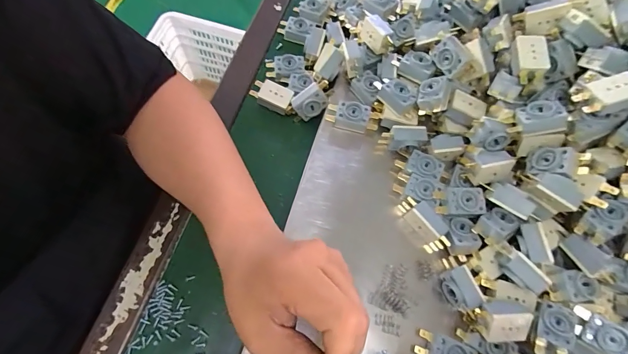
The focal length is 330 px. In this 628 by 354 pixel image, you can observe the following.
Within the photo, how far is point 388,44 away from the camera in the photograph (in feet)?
1.240

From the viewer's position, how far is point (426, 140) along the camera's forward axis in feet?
1.167

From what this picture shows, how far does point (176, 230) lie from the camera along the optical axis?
34.8cm

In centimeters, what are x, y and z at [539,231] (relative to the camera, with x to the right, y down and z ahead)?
(20.7, 5.0, 30.7)

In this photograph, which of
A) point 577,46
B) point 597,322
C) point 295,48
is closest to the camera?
point 597,322

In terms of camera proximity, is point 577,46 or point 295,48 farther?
point 295,48

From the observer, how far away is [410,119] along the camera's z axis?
0.361m

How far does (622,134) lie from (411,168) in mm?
185

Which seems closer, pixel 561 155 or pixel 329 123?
pixel 561 155

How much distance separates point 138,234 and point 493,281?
0.351 metres

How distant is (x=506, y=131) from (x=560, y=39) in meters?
0.106

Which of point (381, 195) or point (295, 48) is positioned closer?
point (381, 195)

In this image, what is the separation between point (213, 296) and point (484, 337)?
24.9cm

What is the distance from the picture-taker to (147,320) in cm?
31.5

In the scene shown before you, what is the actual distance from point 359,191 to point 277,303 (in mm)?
188

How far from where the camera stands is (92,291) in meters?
0.320

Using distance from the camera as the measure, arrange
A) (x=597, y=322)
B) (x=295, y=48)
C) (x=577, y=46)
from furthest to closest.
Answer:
(x=295, y=48)
(x=577, y=46)
(x=597, y=322)

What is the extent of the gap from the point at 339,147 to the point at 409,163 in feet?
0.253

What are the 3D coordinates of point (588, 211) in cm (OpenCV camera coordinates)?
(24.9, 3.1, 30.3)

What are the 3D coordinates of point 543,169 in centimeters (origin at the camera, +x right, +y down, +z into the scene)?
(21.4, -0.7, 31.2)

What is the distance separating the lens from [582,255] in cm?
30.1

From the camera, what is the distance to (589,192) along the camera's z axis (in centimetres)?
30.6

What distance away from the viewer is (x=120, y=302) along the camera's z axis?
1.046 feet
